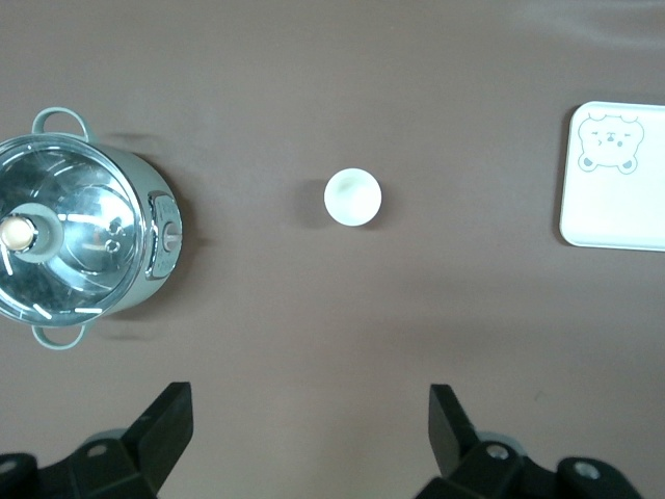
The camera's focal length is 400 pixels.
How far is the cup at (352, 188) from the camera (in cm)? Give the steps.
Physical size ≈ 7.8 cm
Endpoints: (352, 168), (352, 226)
Size in pixels = 226 − 168 = 58 px
Distance from the camera = focal length × physical size ÷ size in pixels = 400 × 7.8 ÷ 58 = 53.8 cm
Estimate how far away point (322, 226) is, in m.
0.634
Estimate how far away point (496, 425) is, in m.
0.661
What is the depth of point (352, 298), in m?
0.643
